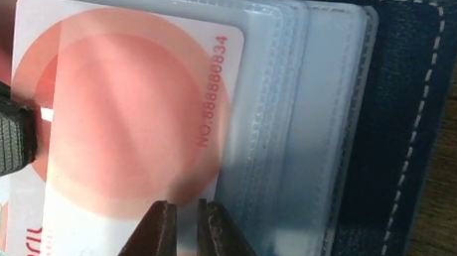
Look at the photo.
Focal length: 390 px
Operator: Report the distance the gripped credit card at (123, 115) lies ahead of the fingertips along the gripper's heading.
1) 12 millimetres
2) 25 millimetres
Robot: 1
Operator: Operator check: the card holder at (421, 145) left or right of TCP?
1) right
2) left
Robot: 1
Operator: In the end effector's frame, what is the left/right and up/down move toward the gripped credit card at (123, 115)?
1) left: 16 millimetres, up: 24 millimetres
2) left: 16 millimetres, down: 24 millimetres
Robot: 1
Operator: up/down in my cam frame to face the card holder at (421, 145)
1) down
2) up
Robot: 2
